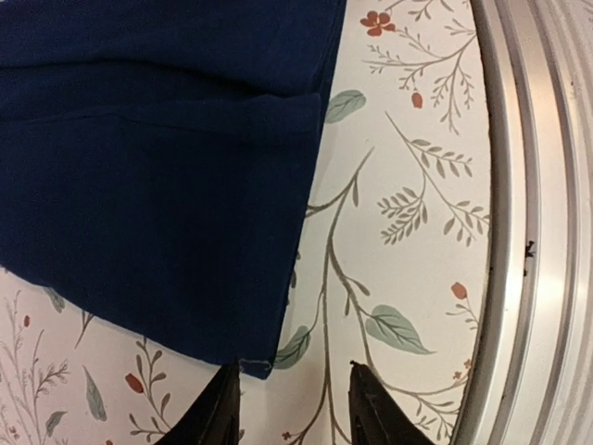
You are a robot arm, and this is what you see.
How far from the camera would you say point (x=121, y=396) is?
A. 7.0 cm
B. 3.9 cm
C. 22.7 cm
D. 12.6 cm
D. 12.6 cm
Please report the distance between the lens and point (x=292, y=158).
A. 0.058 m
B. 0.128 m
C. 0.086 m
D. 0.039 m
B. 0.128 m
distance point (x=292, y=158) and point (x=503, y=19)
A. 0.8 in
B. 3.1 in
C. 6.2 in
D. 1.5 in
C. 6.2 in
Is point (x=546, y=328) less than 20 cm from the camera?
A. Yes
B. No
A. Yes
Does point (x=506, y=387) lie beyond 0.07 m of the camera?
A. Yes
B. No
A. Yes
